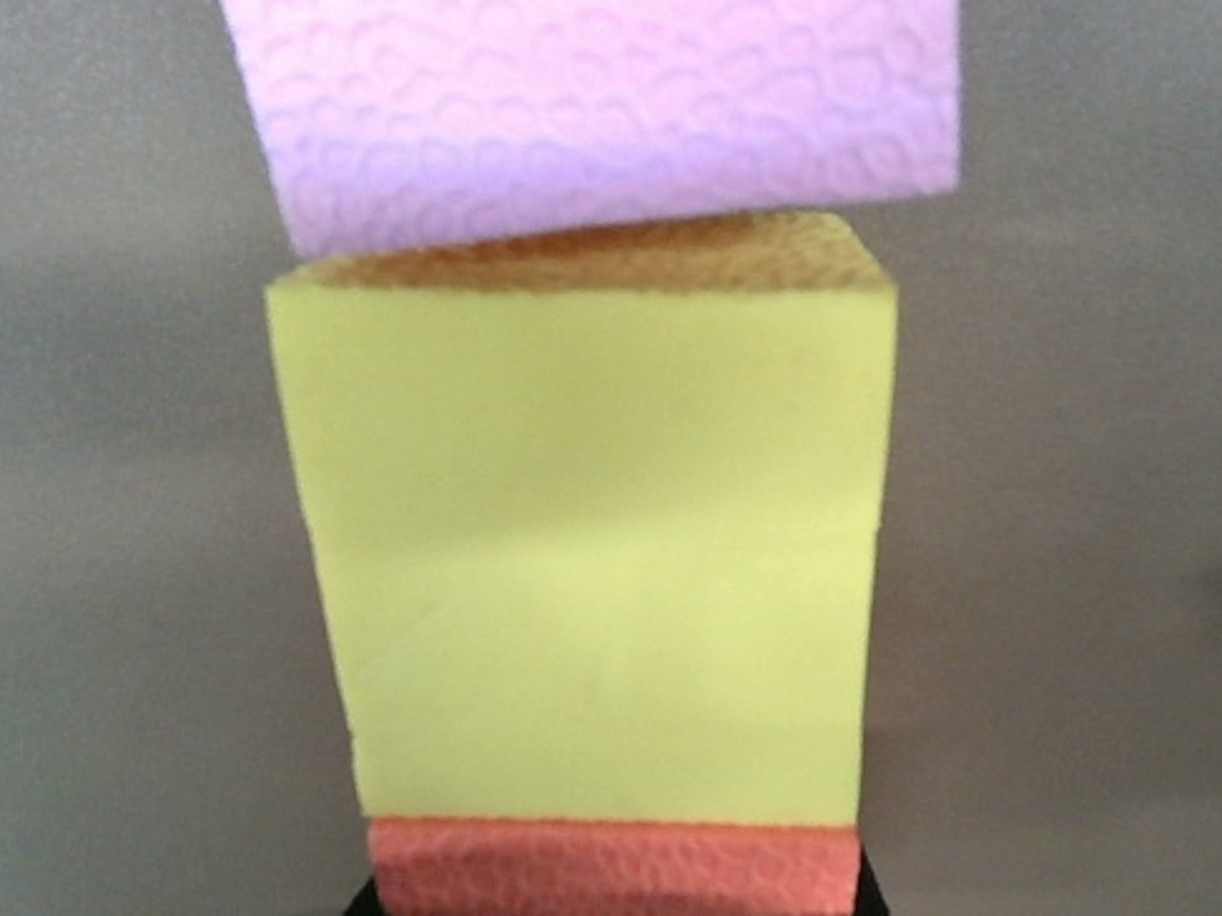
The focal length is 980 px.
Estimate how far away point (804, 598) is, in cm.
10.0
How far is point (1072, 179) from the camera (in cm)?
13.7
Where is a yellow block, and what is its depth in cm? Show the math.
Pixel: (590, 452)
Endpoints: (307, 519), (876, 519)
Apparent size = 876 − 307 = 569 px
Physical size ≈ 5.7 cm
Distance from the camera = focal length × physical size / apparent size = 980 × 5.7 / 569 = 9.8 cm
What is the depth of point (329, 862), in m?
0.196
